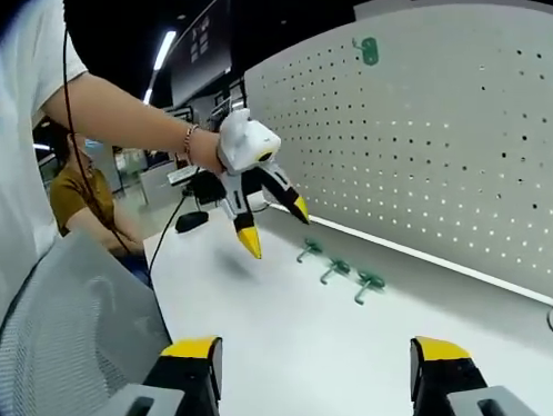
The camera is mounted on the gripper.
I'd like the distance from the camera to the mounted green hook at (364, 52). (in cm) Approx. 27.3 centimeters.
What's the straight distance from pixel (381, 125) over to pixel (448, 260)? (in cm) Approx. 22.4 centimeters.
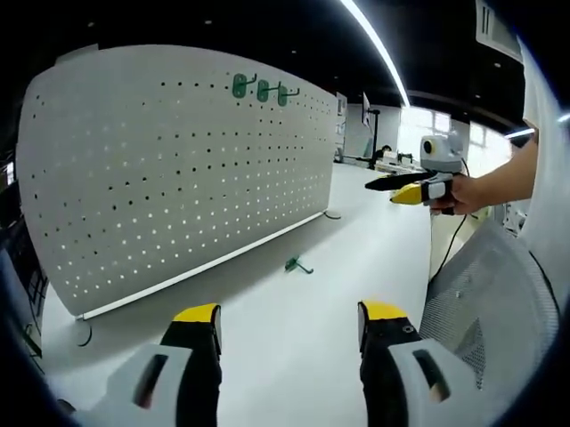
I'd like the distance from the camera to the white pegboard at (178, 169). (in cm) Approx. 22.7 centimeters.
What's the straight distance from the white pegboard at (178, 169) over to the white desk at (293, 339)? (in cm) Approx. 27.6 centimeters.
